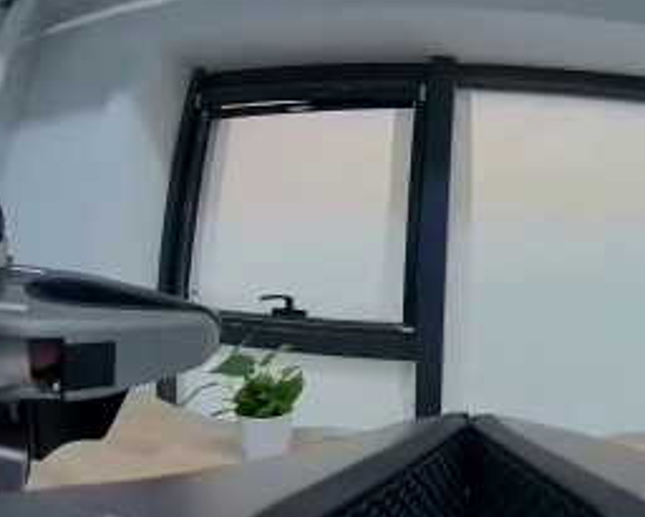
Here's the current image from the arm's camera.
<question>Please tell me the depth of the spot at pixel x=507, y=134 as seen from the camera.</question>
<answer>The spot at pixel x=507, y=134 sits about 1.064 meters away.</answer>
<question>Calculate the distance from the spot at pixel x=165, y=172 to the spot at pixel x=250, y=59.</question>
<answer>That's roughly 0.481 meters.</answer>
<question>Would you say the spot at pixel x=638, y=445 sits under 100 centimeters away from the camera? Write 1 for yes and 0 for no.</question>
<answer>1</answer>
